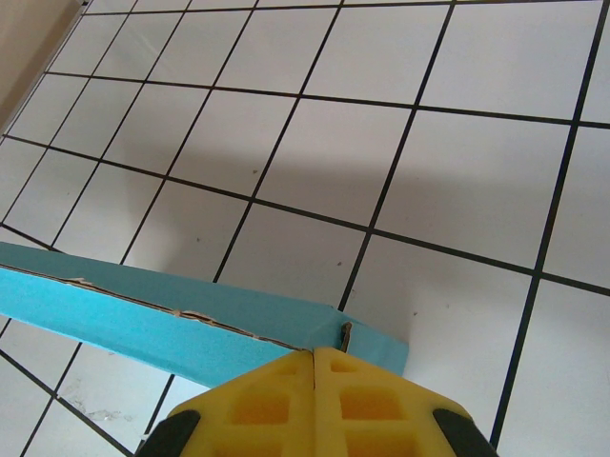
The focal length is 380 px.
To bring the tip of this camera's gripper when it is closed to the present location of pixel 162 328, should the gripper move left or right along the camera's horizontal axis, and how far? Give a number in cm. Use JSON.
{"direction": "left", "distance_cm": 4.7}

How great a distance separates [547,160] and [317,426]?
9.25 inches

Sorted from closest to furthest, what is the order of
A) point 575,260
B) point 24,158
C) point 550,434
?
point 550,434 → point 575,260 → point 24,158

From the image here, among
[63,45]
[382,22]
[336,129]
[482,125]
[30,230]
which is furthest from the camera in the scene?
[63,45]

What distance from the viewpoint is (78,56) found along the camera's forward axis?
0.484 m

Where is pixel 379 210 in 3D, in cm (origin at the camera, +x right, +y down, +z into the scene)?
(5.1, -1.5, 25.5)

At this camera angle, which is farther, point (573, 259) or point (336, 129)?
point (336, 129)

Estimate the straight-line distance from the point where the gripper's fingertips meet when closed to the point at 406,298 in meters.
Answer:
0.148

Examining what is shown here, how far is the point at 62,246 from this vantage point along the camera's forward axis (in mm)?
362

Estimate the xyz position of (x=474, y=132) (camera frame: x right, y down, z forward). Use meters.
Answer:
(0.114, -0.067, 0.251)

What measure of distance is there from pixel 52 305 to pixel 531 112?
0.284 metres

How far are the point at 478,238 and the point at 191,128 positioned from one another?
26.9 centimetres

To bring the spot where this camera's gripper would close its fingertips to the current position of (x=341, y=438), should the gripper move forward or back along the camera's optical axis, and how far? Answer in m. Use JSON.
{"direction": "back", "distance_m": 0.037}

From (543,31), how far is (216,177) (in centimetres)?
26.5

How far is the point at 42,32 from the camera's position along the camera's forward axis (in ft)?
1.880

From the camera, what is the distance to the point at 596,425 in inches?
6.95

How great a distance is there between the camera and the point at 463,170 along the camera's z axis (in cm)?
24.4

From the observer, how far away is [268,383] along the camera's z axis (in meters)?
0.073

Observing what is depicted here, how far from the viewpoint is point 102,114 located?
0.418 metres

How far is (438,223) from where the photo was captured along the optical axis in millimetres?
238

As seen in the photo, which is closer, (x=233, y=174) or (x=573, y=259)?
(x=573, y=259)

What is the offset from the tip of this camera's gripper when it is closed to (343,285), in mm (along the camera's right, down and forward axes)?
(23, 0, 153)

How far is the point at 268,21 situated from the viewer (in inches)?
14.57

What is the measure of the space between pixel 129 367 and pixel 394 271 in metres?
0.210

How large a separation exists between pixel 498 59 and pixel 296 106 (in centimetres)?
15.4

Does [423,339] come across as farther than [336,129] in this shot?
No

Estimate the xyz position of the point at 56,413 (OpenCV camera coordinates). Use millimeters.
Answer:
(-194, 142, 292)
